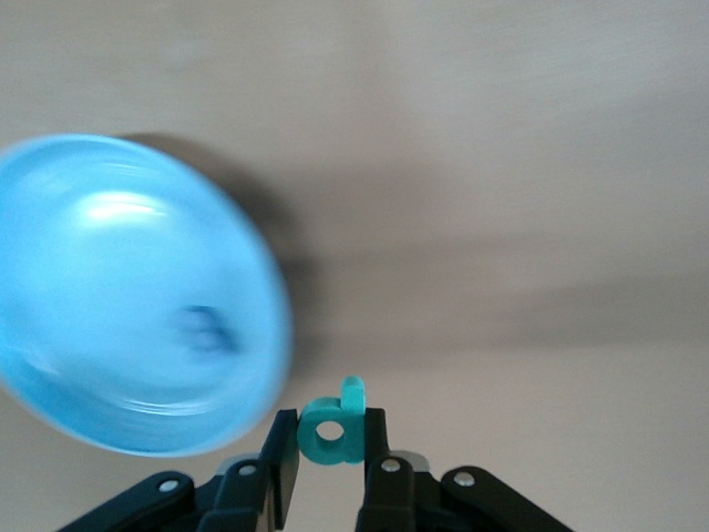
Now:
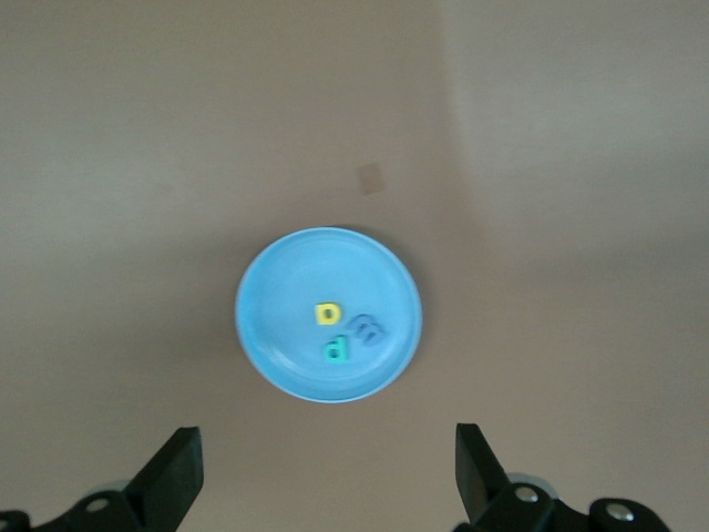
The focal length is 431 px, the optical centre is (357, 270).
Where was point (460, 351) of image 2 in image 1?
[380, 379]
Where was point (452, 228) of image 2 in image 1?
[356, 140]
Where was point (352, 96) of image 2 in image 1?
out of view
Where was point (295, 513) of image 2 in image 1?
out of view
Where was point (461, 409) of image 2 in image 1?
hidden
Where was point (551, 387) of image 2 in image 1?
[550, 449]
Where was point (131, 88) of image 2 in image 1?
out of view
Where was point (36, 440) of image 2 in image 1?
out of view
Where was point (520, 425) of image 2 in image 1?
hidden
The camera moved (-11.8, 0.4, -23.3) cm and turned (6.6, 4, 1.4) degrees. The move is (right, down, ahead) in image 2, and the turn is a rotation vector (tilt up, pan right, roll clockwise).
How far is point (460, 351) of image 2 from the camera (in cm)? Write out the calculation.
Match in image 1: (380, 379)
Lens distortion: small
Corrected for the turn = (380, 379) rotated by (-6.6, -4, -1.4) degrees = (354, 433)
Parallax in x = 354 - 460 = -106 px
Pixels from centre = 354 - 357 = -3 px
Depth = (focal length · move right - pixels from centre · move ahead) / parallax = (431 · (-11.8) - (-3) · (-23.3)) / (-106) = (-5085.8 - 69.9) / (-106) = -5155.7 / (-106) = 48.6 cm
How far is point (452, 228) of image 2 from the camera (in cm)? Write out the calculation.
Match in image 1: (356, 140)
Lens distortion: small
Corrected for the turn = (356, 140) rotated by (-6.6, -4, -1.4) degrees = (324, 193)
Parallax in x = 324 - 452 = -128 px
Pixels from centre = 324 - 357 = -33 px
Depth = (focal length · move right - pixels from centre · move ahead) / parallax = (431 · (-11.8) - (-33) · (-23.3)) / (-128) = (-5085.8 - 768.9) / (-128) = -5854.7 / (-128) = 45.7 cm
